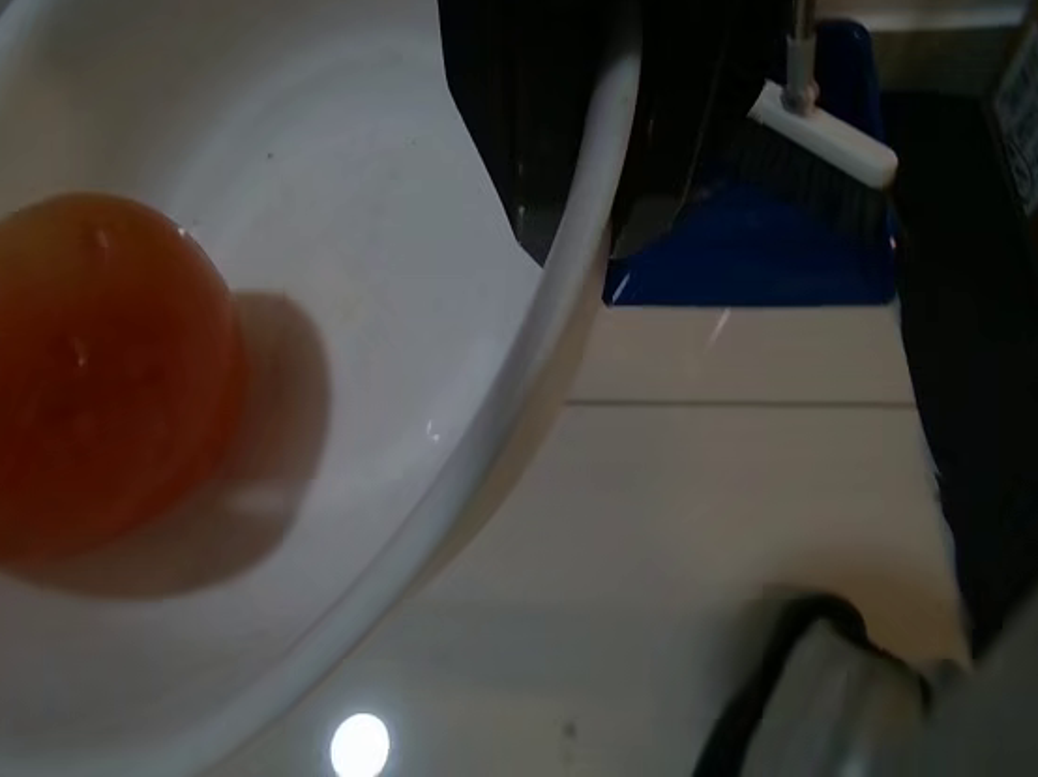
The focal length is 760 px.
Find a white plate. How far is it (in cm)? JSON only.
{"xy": [216, 57], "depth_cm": 16.4}
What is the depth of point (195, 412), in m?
0.126
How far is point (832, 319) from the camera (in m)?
0.773
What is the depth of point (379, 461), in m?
0.127
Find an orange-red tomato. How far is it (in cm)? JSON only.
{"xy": [83, 349], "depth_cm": 11.6}
